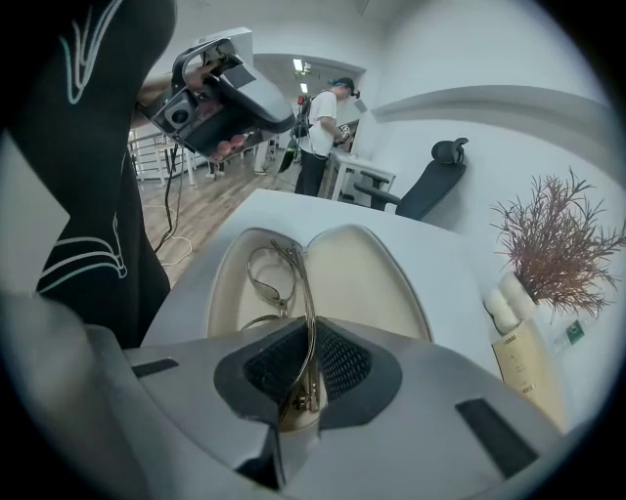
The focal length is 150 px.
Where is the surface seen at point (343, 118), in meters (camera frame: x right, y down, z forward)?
(0.633, -2.642, 2.470)

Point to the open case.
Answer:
(372, 278)

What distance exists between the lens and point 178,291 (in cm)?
12.6

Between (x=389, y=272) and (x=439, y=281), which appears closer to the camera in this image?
(x=389, y=272)

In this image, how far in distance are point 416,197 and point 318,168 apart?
88.7 centimetres

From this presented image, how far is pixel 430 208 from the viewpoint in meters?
0.655

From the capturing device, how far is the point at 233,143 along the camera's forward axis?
4.53 inches

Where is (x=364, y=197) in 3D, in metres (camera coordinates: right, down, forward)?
(0.743, -0.710, 2.033)

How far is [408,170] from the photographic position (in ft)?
3.631

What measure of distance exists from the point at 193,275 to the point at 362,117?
105.84 inches

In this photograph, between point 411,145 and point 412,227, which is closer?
point 412,227

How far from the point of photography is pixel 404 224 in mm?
354

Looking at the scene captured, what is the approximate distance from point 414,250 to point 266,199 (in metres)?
0.331

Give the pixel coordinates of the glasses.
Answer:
(278, 282)

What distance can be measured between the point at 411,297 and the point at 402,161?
159.5cm

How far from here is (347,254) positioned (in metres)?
0.154

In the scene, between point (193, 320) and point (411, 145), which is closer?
point (193, 320)

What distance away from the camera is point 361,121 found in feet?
5.941

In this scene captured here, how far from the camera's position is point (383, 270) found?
0.422 ft
